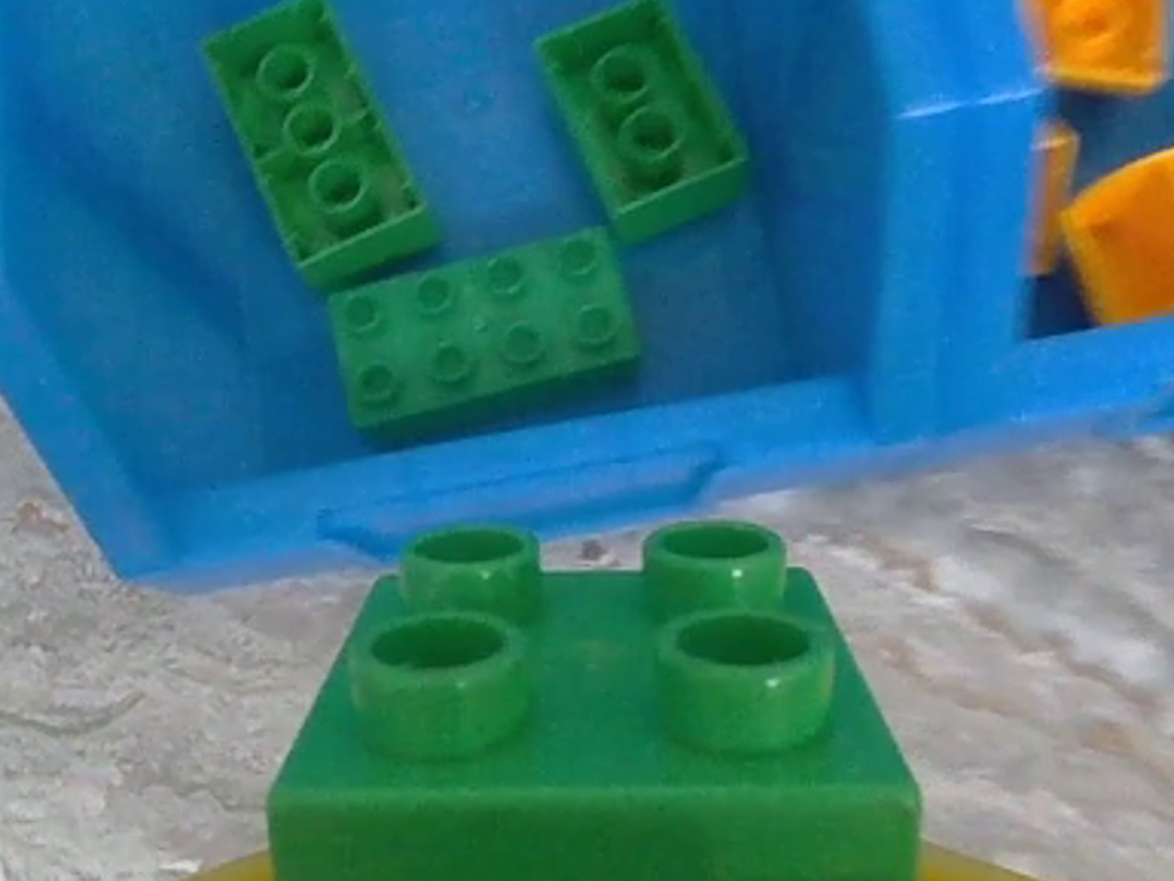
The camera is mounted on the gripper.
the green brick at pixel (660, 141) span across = 33 mm
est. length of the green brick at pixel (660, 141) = 52 mm
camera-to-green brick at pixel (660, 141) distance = 275 mm
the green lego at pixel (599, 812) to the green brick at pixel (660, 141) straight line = 235 mm
